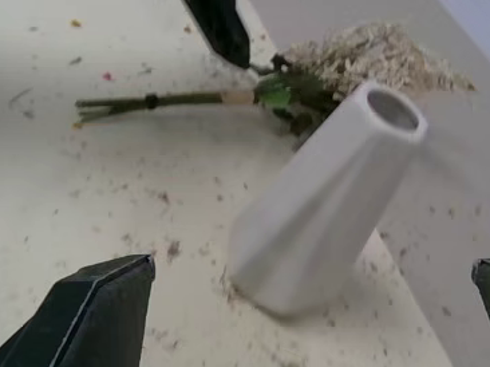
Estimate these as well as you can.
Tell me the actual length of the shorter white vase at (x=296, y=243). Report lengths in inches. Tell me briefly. The longest side of the shorter white vase at (x=296, y=243) is approximately 5.6 inches.
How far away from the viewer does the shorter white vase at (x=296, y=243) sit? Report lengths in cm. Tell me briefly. From the lens, the shorter white vase at (x=296, y=243) is about 28.4 centimetres away.
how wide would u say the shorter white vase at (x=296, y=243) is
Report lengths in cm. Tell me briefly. To fit around the shorter white vase at (x=296, y=243), the fingers should spread 5.7 centimetres.
